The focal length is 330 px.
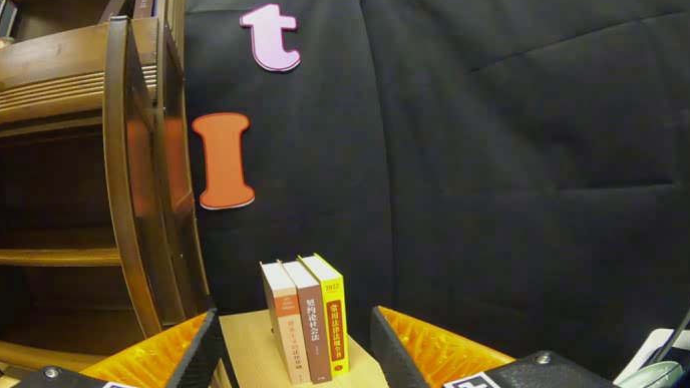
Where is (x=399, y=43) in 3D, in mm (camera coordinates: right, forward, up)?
(228, 1074, 629)

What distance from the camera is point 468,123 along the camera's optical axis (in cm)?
88.6

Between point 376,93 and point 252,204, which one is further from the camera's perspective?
point 376,93

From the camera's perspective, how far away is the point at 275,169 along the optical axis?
1.012m

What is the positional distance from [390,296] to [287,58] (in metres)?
1.080

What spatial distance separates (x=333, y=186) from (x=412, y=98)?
0.448m

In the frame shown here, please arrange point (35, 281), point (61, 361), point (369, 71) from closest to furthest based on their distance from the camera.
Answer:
1. point (61, 361)
2. point (35, 281)
3. point (369, 71)

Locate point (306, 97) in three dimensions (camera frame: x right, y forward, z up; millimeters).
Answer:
(-125, 1035, 370)

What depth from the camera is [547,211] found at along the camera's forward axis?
2.311 feet

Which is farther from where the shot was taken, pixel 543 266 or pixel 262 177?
pixel 262 177

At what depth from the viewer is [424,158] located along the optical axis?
105.8 cm

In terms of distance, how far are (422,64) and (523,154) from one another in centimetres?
49.9

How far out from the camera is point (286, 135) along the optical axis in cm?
101.7

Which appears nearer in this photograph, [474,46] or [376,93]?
[474,46]

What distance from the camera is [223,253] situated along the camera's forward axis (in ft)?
3.157

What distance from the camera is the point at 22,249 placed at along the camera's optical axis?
0.354 m

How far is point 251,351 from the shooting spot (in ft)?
2.396

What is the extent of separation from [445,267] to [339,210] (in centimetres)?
43.0

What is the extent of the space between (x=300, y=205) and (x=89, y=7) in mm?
1020

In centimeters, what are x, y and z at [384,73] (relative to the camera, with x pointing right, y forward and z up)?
(16.7, 114.8, 51.7)

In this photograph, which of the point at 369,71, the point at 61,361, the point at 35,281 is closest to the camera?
the point at 61,361

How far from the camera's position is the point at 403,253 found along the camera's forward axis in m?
1.180

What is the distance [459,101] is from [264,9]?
0.763 m
